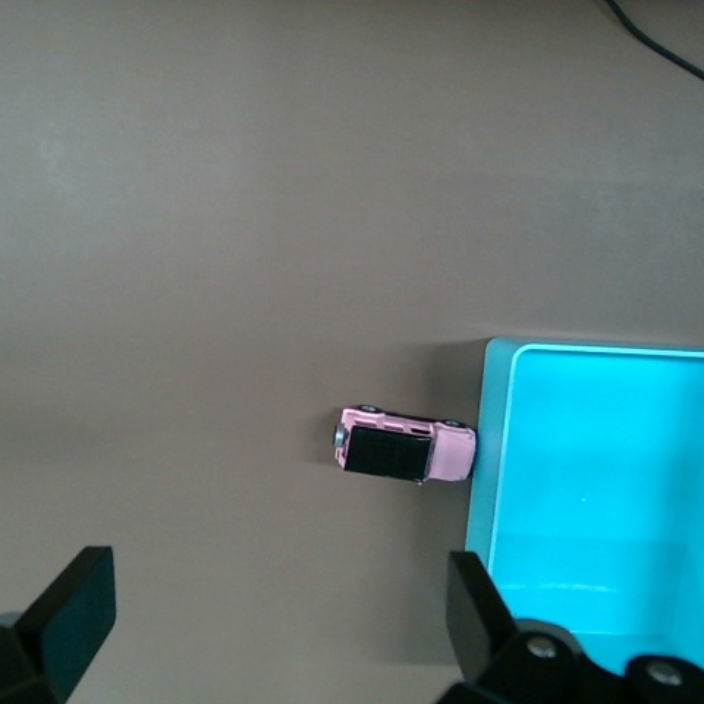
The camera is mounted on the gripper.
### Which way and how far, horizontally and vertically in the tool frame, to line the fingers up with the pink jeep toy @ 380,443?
0.064 m right, 0.056 m down

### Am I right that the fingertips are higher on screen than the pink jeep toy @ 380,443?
No

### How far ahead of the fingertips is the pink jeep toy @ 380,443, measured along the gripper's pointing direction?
Roughly 0.325 m

